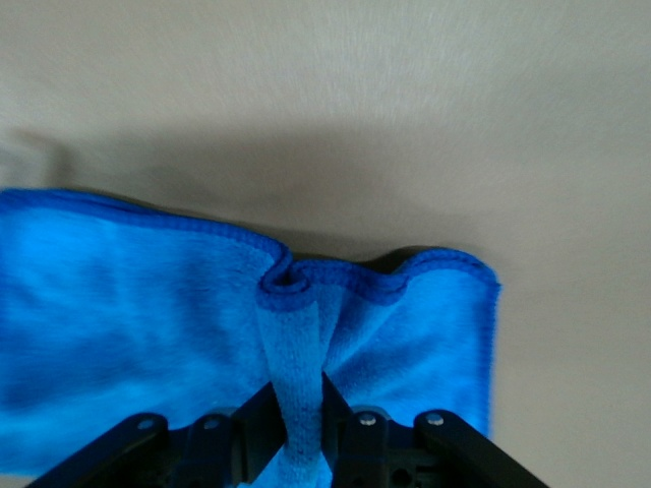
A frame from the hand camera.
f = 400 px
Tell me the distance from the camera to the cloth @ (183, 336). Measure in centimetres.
I'd say 16.7 centimeters.
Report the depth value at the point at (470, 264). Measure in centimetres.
Estimated at 15.7 centimeters.
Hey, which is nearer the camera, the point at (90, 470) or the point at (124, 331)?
The point at (90, 470) sits closer.
